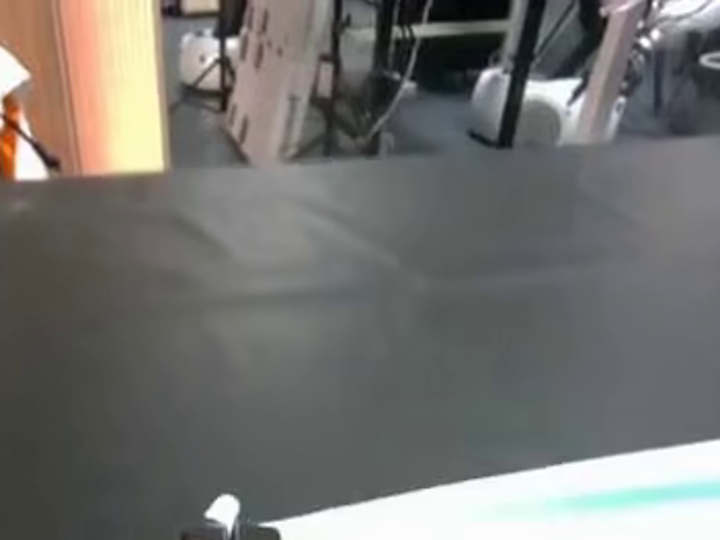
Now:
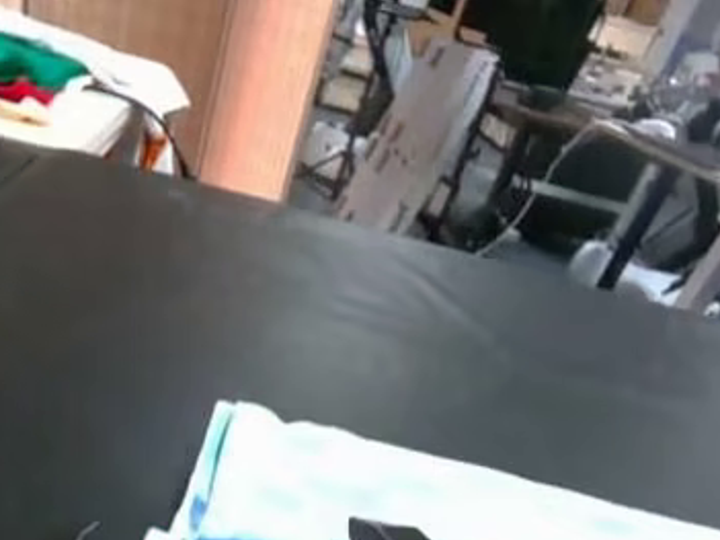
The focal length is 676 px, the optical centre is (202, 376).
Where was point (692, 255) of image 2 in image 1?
[587, 49]
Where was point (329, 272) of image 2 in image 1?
[206, 241]
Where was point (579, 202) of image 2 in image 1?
[463, 32]
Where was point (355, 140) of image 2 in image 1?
[226, 42]
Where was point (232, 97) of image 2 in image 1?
[79, 44]
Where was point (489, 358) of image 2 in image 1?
[403, 286]
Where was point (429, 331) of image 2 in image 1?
[331, 276]
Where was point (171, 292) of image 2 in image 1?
[29, 338]
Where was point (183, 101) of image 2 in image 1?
[21, 75]
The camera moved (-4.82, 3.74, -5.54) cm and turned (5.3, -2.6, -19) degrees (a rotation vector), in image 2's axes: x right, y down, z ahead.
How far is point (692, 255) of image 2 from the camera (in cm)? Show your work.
Match in image 1: (587, 49)
Lens distortion: small
Corrected for the turn = (587, 49) rotated by (-5.3, 2.6, 19) degrees = (692, 259)
Disparity in y = 259 − 255 = 4 px, too small to triangulate
Depth by eye ≈ 273.3 cm
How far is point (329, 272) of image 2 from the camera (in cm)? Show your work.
Match in image 1: (206, 241)
Lens distortion: small
Corrected for the turn = (206, 241) rotated by (-5.3, 2.6, 19) degrees = (269, 317)
Disparity in x = 269 − 329 = -60 px
Pixels from centre = 269 − 202 = 67 px
Depth = (focal length × move right − pixels from centre × move ahead) / disparity = (676 × (-4.82) − 67 × (-5.54)) / (-60) = (-3258.32 − (-371.18)) / (-60) = -2887.14 / (-60) = 48.1 cm
